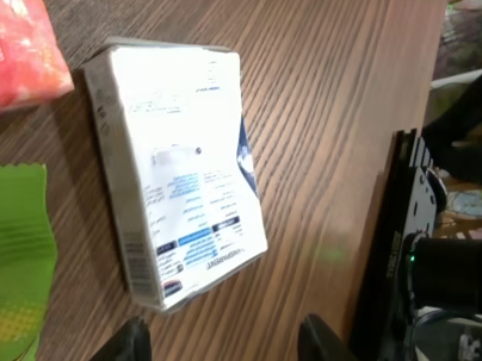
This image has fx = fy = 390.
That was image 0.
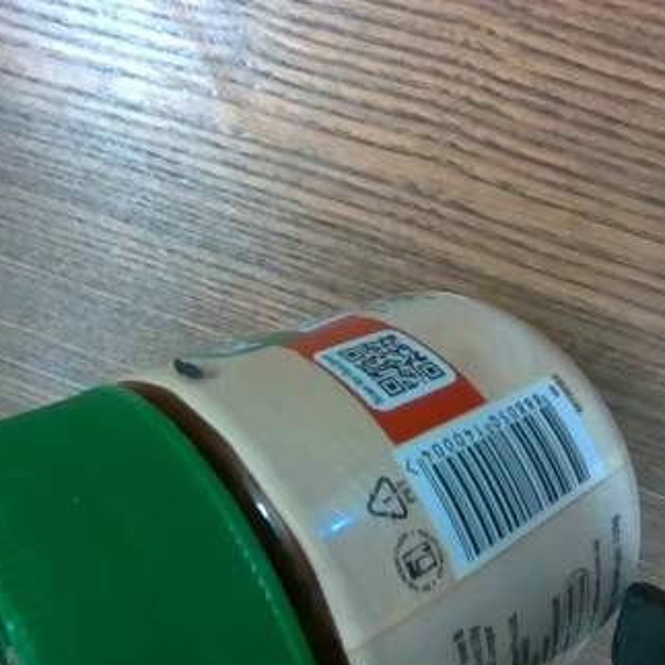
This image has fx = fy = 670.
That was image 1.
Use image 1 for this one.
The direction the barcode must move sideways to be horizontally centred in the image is left.
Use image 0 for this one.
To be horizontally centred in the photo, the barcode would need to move right.
